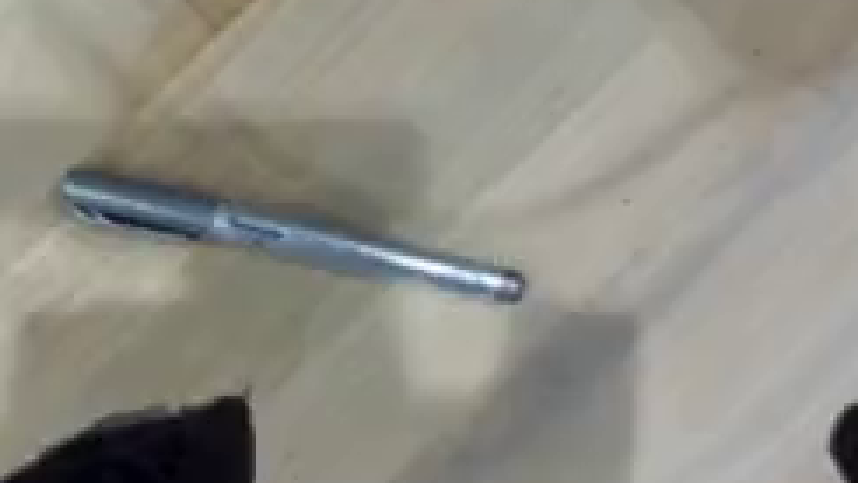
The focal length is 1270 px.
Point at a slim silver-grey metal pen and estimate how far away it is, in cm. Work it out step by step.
Location: (295, 239)
Opposite edges: (62, 190), (526, 282)
Size in the image = √((526 - 62)² + (282 - 190)²) = 473 px
Real size ≈ 14.2 cm
Depth = focal length × real size / size in the image = 1270 × 14.2 / 473 = 38.1 cm
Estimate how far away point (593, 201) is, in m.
0.397
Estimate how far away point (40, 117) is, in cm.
38.0
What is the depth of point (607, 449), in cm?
40.3
